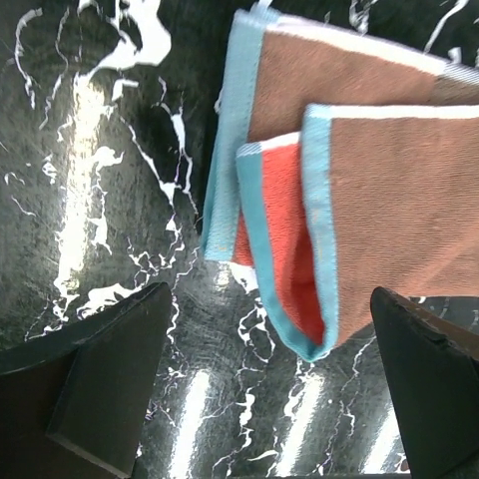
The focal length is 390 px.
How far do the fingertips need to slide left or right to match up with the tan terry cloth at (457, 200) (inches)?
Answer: 4.0 in right
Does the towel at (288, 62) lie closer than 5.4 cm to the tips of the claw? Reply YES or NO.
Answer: NO
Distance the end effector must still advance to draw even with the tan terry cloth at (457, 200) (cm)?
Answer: 7.4 cm
